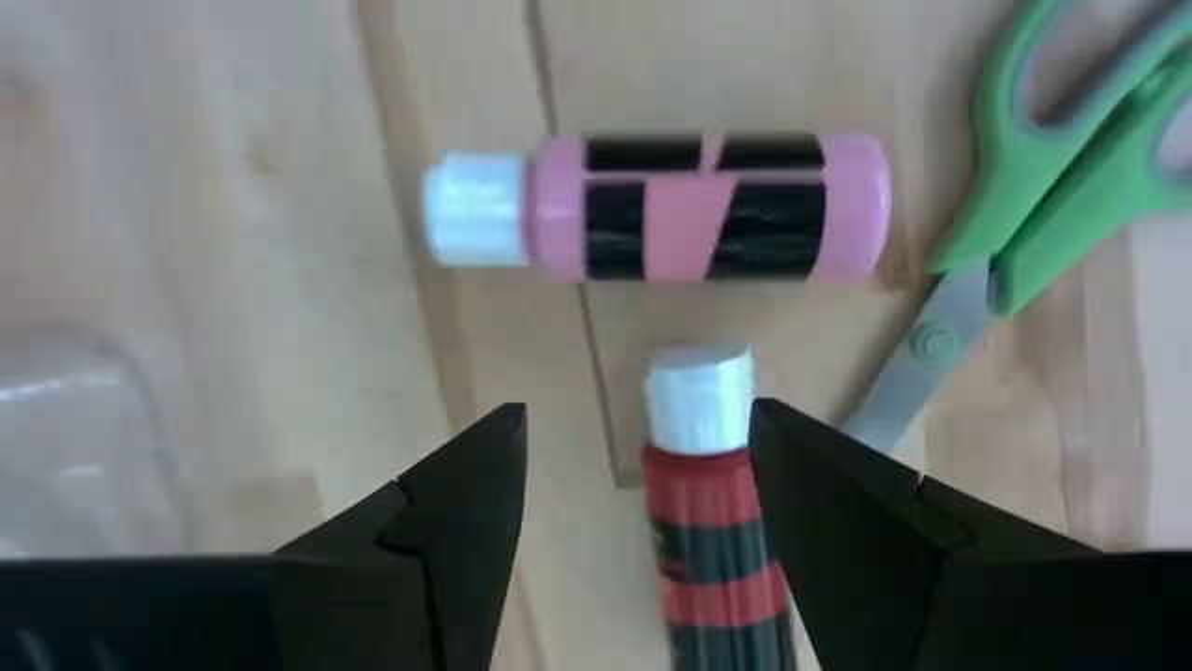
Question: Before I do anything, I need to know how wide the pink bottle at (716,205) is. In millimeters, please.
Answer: Best guess: 31 mm.

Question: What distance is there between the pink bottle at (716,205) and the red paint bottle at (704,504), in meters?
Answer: It comes to 0.069 m.

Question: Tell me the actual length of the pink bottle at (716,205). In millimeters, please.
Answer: My estimate is 100 mm.

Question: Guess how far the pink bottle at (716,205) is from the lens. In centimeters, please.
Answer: Roughly 12.7 cm.

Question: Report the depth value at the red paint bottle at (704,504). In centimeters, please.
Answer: I'd say 14.3 cm.

